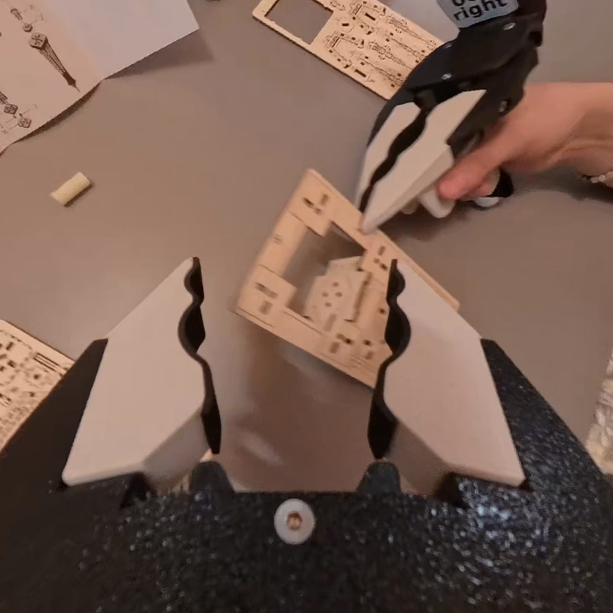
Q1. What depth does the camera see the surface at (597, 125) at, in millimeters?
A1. It's 234 mm away.

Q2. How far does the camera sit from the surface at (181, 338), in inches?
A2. 3.5 in or so.

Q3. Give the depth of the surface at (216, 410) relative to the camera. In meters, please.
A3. Looks like 0.078 m.

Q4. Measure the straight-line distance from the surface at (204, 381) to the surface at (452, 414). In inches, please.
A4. Around 2.2 in.

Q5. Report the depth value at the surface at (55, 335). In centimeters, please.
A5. The surface at (55, 335) sits about 21.8 cm away.

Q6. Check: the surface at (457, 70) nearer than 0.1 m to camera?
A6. No.

